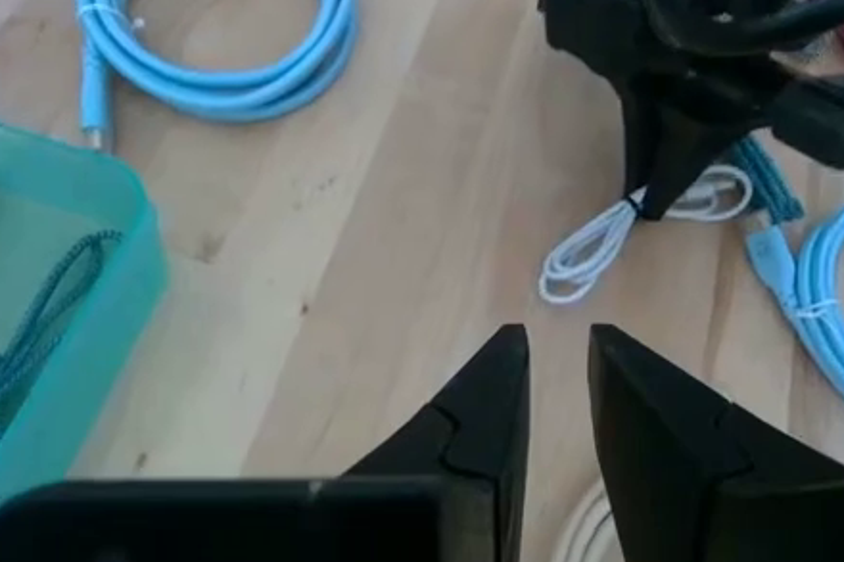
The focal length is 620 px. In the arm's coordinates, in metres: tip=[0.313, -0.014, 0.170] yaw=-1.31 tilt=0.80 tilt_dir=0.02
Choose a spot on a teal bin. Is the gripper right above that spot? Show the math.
Teal bin: at (56, 192)
Where the gripper would land: (428, 447)
Offset right in the image ~ -0.161 m
Offset up in the image ~ 0.095 m
Image right, in the arm's axes = (cos(yaw), sin(yaw)) = (cos(-1.31), sin(-1.31)) = (0.258, -0.966)
Image up, in the arm's axes = (-sin(yaw), cos(yaw)) = (0.966, 0.258)
Move = offset right * image right + offset up * image up = -0.161 * (0.258, -0.966) + 0.095 * (0.966, 0.258) = (0.050, 0.180) m
New position = tip + move = (0.313, -0.014) + (0.050, 0.180) = (0.363, 0.166) m
Distance to move = sqrt(0.050**2 + 0.180**2) = 0.187 m
Lined up (within 0.02 m)? 0.187 >= 0.02, so no
